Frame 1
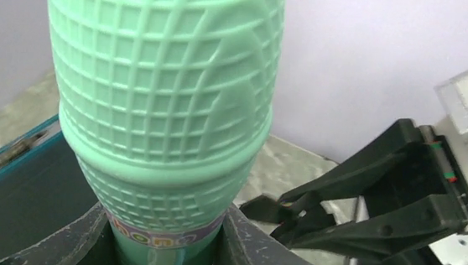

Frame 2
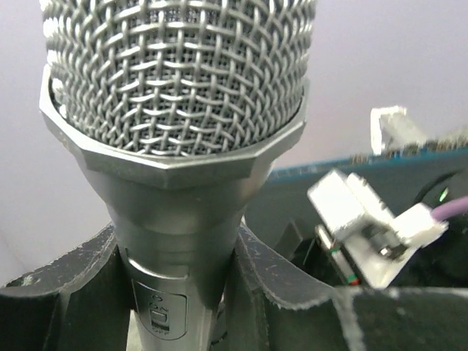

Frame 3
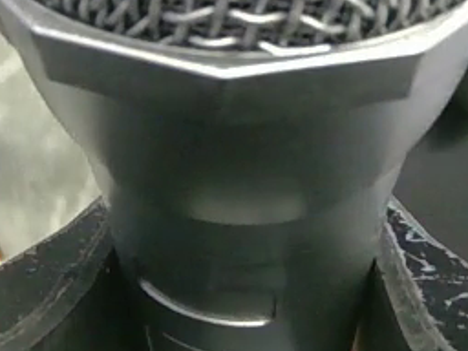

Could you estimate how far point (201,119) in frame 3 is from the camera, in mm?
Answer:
67
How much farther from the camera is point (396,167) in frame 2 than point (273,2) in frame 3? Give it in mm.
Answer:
377
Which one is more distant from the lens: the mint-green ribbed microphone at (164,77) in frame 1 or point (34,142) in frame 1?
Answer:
point (34,142) in frame 1
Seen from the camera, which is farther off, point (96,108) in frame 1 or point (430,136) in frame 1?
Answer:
point (430,136) in frame 1
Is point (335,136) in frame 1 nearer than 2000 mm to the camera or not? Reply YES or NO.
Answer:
YES
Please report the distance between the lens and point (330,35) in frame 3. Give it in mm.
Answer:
64
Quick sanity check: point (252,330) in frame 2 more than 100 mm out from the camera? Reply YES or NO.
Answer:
NO
